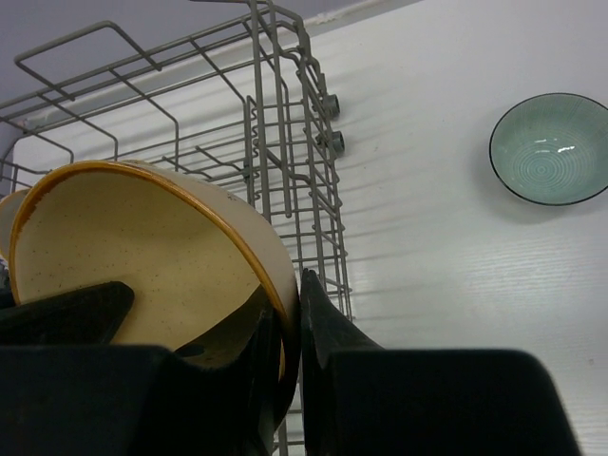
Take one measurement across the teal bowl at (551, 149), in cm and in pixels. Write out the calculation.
True size: about 10.8 cm
Edges: (548, 93), (548, 205)
Apparent size = 205 - 93 = 112 px
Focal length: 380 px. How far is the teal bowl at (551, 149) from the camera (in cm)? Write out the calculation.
Distance = focal length * true size / apparent size = 380 * 10.8 / 112 = 36.6 cm
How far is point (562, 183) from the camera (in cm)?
36.7
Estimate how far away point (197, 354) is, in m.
0.07
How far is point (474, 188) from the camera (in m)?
0.41
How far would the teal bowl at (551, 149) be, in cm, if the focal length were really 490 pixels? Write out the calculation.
Distance = focal length * true size / apparent size = 490 * 10.8 / 112 = 47.2 cm
